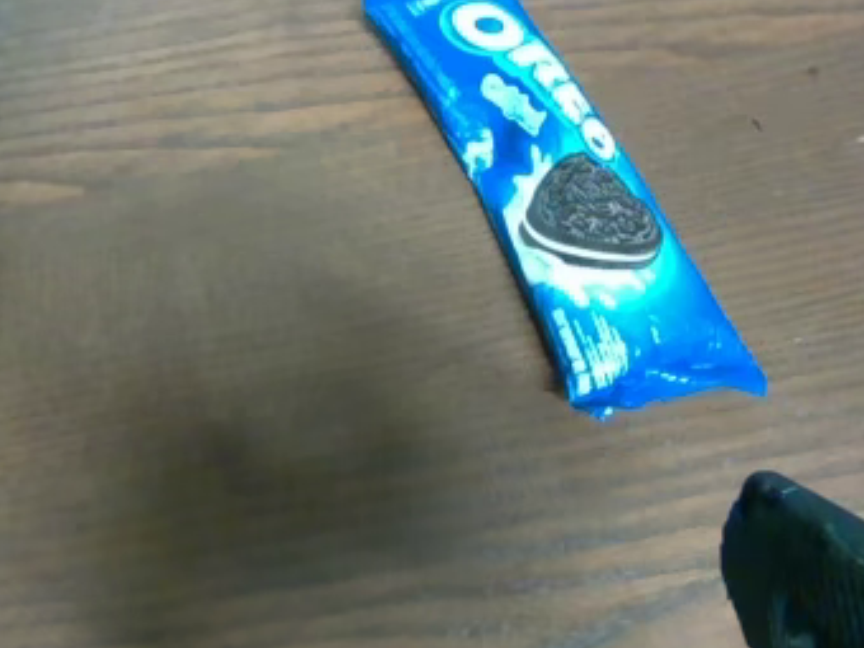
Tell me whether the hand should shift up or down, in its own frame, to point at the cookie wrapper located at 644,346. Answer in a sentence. Move the gripper down.
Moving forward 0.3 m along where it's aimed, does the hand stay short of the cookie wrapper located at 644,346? No
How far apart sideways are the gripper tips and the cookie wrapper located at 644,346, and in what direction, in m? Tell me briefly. Approximately 0.094 m right.
